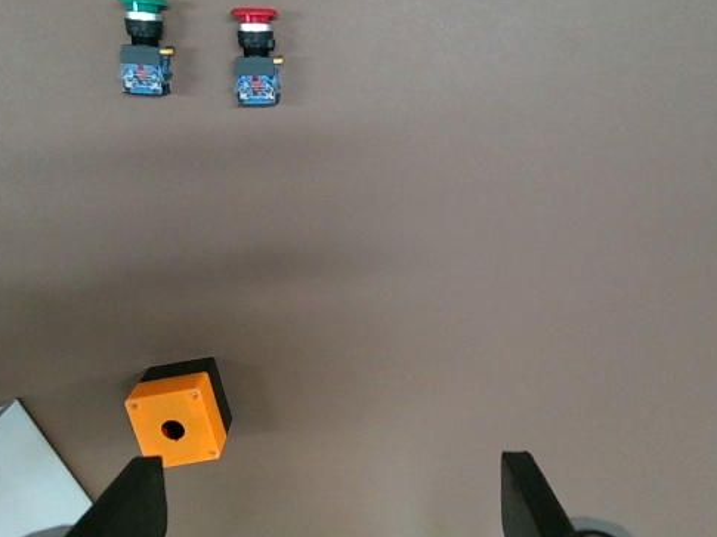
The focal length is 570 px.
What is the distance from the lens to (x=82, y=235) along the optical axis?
55.0 cm

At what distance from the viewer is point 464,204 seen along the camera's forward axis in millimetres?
540

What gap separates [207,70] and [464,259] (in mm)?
294

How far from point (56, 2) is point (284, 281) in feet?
1.026

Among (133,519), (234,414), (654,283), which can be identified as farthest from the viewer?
(234,414)

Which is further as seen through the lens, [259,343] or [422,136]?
[259,343]

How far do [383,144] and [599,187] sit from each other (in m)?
0.209

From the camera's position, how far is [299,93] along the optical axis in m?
0.507

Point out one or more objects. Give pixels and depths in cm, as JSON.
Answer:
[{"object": "cabinet", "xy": [176, 413], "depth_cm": 54.3}]

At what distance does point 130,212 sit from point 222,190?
90 mm

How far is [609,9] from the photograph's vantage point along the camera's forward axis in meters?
0.482

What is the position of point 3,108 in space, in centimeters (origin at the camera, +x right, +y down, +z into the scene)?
(-31.7, -14.3, 51.0)

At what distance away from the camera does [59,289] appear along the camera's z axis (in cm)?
56.8

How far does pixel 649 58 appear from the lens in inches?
19.50

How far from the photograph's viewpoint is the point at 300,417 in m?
0.617

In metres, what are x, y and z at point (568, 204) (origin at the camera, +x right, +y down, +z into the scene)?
(0.200, -0.061, 0.540)

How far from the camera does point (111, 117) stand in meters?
0.513

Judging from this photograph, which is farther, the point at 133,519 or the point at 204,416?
the point at 204,416
